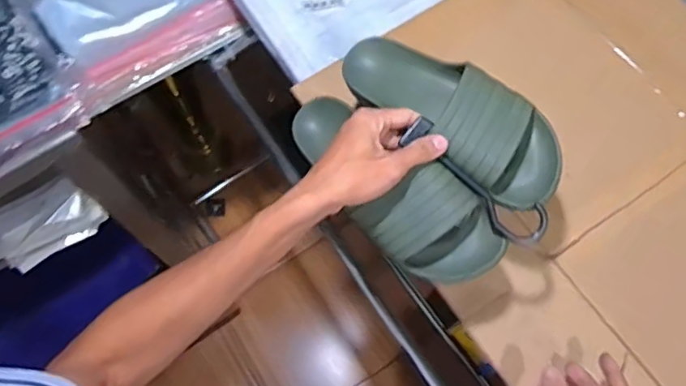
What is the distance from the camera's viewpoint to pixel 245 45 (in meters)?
0.942

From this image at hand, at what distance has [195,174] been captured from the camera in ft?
5.955

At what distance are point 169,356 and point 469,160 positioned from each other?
1.060ft

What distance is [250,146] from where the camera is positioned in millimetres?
1860

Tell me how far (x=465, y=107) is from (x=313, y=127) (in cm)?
17.1

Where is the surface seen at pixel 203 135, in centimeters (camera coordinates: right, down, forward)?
(-42.3, -17.6, 176.3)

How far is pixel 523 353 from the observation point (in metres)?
0.625

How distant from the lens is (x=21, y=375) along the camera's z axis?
0.409m

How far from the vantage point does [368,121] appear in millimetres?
529

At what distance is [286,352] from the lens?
1642mm

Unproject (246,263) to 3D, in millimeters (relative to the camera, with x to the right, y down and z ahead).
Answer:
(-83, 62, 503)

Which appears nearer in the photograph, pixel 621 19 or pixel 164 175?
pixel 621 19

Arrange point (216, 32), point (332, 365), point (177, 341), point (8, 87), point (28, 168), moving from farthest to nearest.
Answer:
1. point (332, 365)
2. point (216, 32)
3. point (28, 168)
4. point (8, 87)
5. point (177, 341)

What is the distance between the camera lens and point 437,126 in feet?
1.809

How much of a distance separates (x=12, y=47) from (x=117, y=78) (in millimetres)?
276

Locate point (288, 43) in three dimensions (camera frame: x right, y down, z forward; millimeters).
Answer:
(-75, -205, 794)

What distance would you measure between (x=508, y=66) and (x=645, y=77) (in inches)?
6.83

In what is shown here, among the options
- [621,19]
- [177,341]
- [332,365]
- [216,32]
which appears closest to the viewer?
[177,341]

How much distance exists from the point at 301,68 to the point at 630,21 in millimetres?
444

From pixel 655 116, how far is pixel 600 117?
0.064 metres

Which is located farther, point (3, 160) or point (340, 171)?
point (3, 160)

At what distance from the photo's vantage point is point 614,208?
2.244ft

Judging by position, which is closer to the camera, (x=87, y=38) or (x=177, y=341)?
(x=177, y=341)
